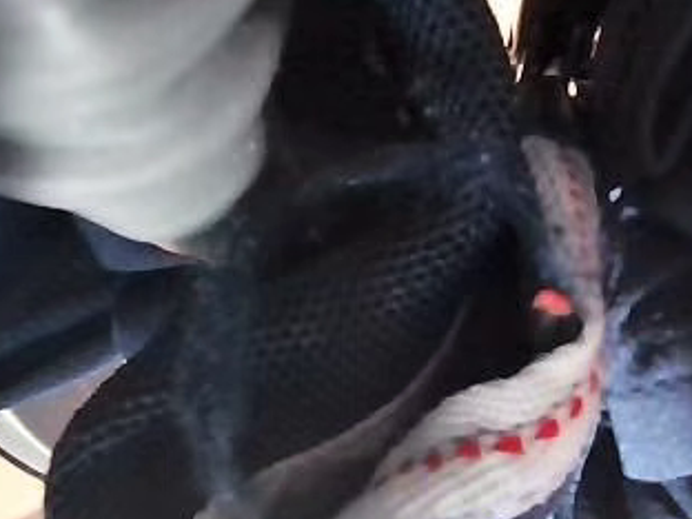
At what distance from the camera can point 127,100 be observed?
2.62 inches

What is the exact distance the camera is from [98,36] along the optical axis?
0.06 meters

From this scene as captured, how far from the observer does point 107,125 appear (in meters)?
0.07

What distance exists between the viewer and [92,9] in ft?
0.19
